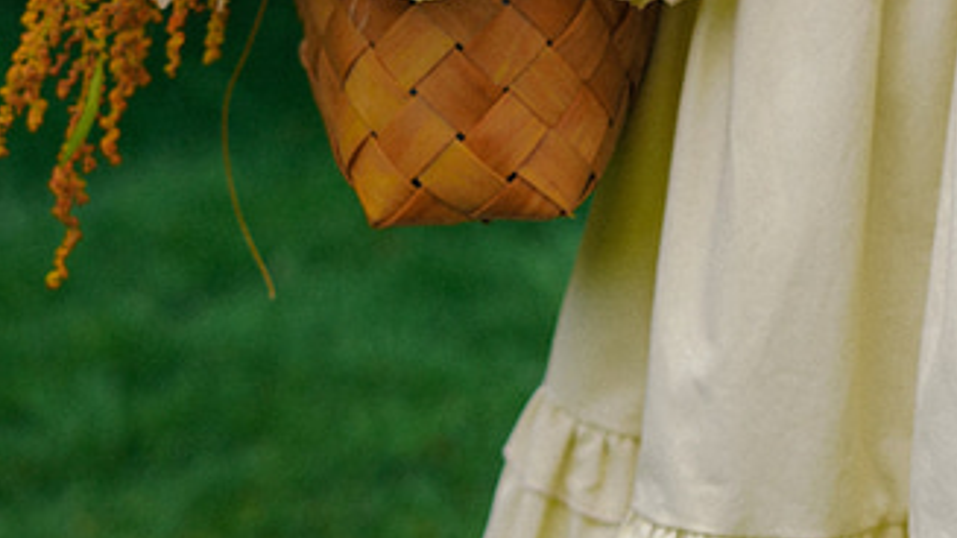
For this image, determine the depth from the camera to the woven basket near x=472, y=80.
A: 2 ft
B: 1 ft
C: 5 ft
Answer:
C
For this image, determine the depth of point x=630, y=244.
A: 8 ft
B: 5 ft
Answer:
B
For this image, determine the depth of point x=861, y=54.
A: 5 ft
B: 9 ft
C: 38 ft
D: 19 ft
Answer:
A
